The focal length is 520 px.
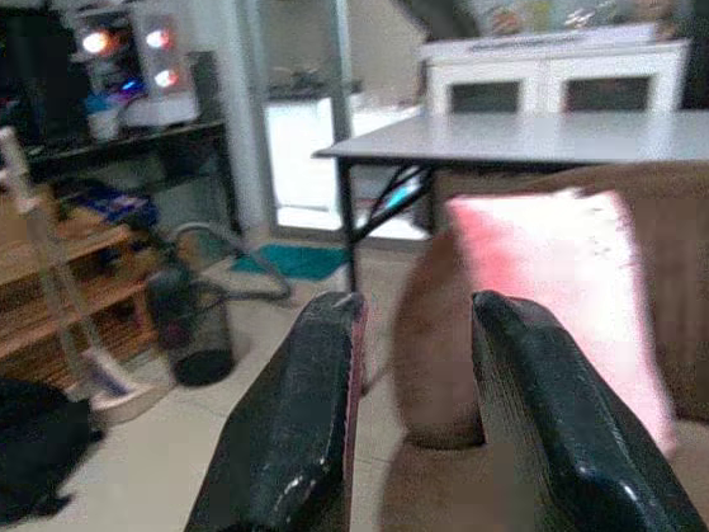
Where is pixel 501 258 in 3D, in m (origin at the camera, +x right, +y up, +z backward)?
(0.183, 0.009, -0.633)

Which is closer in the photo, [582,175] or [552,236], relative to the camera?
[552,236]

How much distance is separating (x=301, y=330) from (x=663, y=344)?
824 millimetres

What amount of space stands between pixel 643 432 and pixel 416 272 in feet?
2.317

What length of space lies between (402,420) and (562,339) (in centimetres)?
72.0

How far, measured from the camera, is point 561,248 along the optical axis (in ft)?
2.097

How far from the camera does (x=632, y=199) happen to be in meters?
0.790

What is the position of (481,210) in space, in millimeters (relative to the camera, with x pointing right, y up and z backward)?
(161, 70, -648)

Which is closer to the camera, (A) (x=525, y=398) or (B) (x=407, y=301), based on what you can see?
(A) (x=525, y=398)

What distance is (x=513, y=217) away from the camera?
2.116 ft

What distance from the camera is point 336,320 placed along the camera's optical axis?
81mm

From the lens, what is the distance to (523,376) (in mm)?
70

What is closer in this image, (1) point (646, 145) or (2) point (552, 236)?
(2) point (552, 236)

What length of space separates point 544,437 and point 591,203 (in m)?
0.716

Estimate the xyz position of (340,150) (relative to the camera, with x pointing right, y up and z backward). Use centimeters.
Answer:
(-3.0, 26.2, -117.4)

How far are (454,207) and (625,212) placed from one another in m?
0.321

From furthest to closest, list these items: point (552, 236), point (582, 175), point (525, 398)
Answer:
point (582, 175), point (552, 236), point (525, 398)

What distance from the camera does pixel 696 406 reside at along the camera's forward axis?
74.4 cm

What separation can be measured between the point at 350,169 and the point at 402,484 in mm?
717

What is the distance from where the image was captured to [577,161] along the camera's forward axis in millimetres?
913

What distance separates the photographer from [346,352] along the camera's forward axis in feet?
0.238

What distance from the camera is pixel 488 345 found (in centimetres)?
8.9

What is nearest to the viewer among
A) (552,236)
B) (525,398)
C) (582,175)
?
(525,398)
